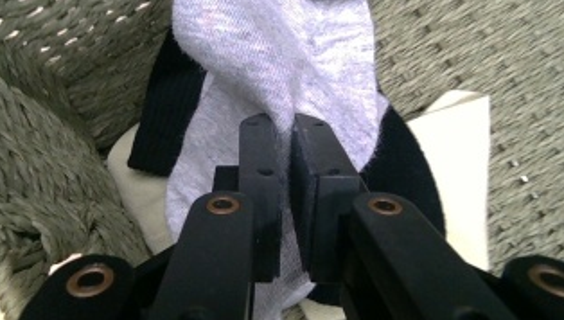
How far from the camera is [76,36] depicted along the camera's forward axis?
16.6 centimetres

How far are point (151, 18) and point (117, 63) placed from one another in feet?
0.100

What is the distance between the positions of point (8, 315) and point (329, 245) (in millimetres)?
72

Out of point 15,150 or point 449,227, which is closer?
point 15,150

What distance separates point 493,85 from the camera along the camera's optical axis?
0.214 metres

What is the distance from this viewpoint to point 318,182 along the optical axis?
84 mm

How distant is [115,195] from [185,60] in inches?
2.79

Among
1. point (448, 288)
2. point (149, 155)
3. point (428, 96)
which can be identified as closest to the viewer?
point (448, 288)

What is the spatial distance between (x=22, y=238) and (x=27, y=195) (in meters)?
0.018

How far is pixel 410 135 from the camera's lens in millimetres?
188

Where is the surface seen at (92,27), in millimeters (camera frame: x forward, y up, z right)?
(167, 59, -85)

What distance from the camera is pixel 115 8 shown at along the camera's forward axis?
163 mm

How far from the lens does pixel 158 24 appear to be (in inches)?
7.65

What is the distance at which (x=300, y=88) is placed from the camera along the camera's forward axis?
131mm

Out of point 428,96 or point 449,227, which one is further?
point 428,96

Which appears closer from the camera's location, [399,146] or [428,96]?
[399,146]

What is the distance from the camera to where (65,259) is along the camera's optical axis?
10.7 cm

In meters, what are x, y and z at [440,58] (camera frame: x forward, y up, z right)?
(0.212, 0.054, 0.084)

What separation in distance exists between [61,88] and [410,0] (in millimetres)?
187

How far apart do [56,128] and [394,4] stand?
0.586 ft

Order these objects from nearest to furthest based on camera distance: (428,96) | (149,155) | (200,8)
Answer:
(200,8) < (149,155) < (428,96)

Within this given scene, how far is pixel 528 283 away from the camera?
2.46 inches

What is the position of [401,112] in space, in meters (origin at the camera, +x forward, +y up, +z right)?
(0.209, 0.025, 0.062)
